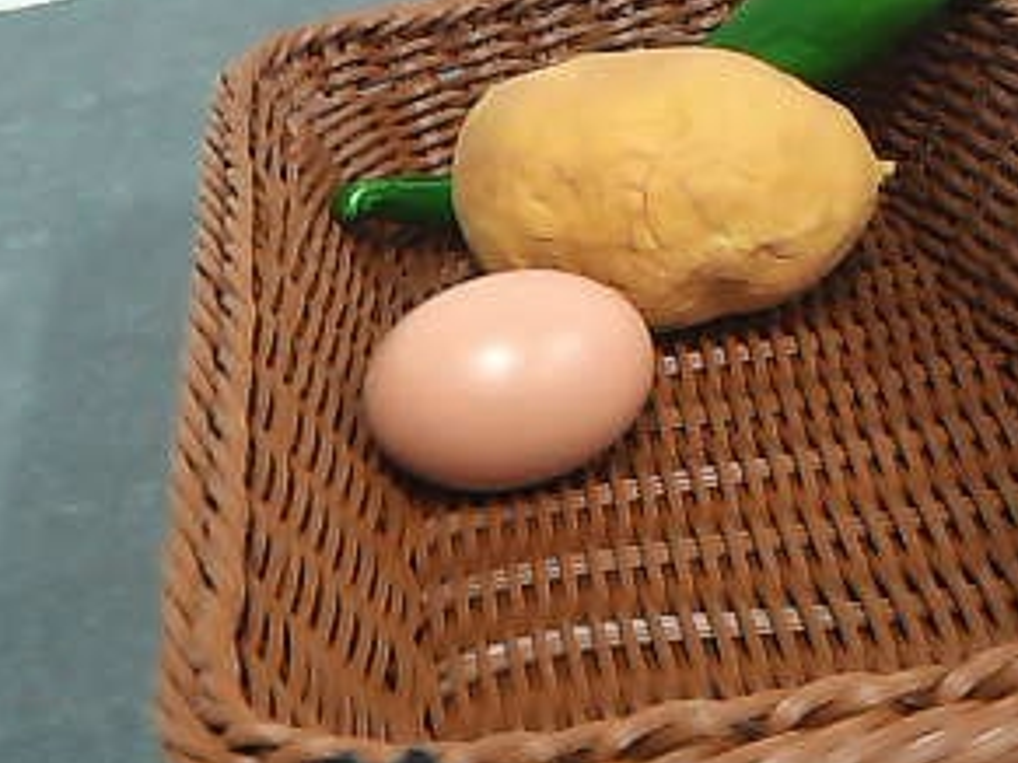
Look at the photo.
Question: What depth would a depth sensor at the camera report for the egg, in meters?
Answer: 0.308

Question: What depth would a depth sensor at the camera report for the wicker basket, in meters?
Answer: 0.288

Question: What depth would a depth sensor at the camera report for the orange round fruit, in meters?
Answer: 0.331

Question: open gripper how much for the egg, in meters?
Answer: 0.042

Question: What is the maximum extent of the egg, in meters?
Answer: 0.060

